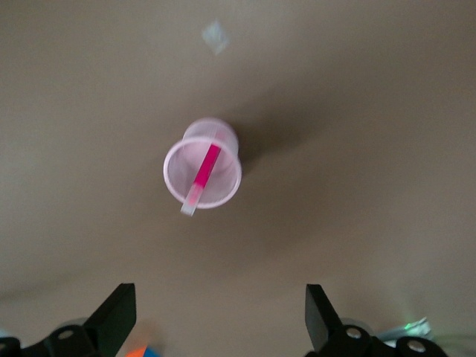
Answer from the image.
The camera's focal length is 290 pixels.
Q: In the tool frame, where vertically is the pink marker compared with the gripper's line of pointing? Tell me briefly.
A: About 2.6 cm up.
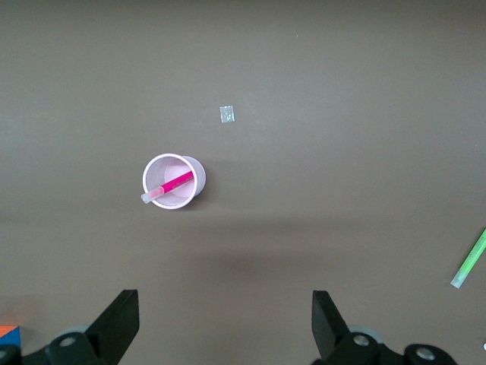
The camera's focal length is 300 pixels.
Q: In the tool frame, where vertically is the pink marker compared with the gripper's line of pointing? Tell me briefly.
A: About 2.2 cm up.
